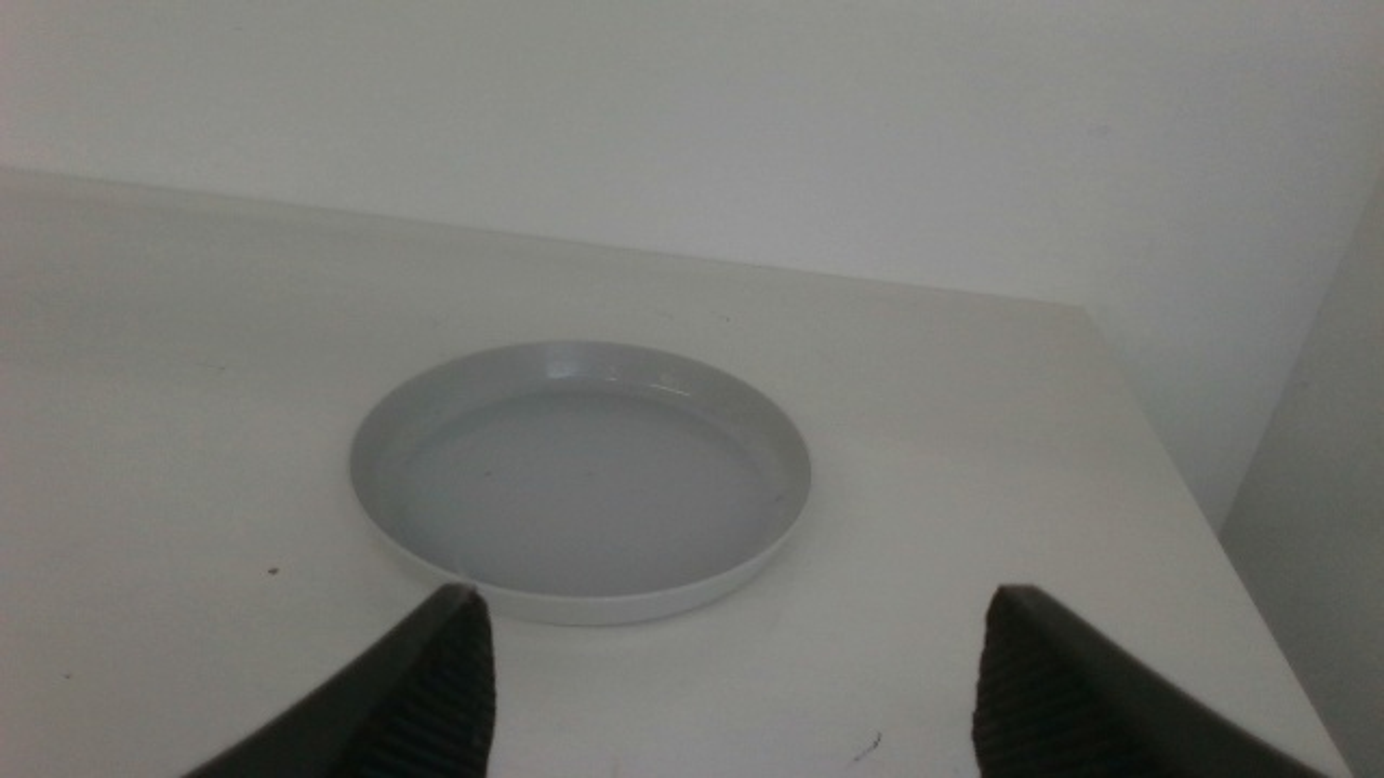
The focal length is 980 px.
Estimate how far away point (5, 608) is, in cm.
31.9
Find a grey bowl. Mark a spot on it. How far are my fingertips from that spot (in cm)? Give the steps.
Where the fingertips would meet: pixel (746, 647), depth: about 11.9 cm
Grey bowl: pixel (578, 476), depth: about 41.5 cm
Ahead = object depth - fingertip depth = 41.5 - 11.9 = 29.6 cm
Right of the fingertips: about -5.5 cm
Down from the fingertips: about 0.7 cm
Total distance = sqrt(ahead^2 + right^2 + down^2) = sqrt(29.6^2 + (-5.5)^2 + 0.7^2) = 30.1 cm
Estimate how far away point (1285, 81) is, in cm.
55.8
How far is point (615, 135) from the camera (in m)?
0.611
